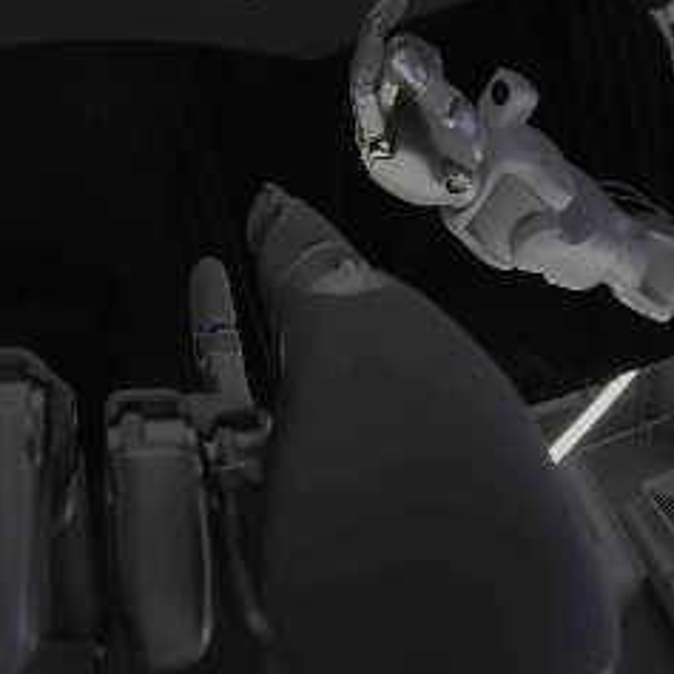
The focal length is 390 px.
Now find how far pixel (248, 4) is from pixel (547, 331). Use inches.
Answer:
48.2 in
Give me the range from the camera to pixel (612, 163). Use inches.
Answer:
43.2 in
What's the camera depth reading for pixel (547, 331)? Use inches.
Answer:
48.6 in
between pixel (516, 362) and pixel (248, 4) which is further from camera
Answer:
pixel (516, 362)
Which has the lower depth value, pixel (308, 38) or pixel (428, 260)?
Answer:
pixel (308, 38)
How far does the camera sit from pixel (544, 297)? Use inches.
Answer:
47.2 in
